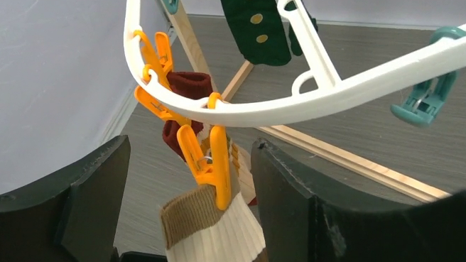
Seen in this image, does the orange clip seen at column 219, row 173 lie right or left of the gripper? right
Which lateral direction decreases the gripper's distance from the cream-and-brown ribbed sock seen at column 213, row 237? right
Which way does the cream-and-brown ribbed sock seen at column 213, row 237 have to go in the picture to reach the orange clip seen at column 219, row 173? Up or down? up
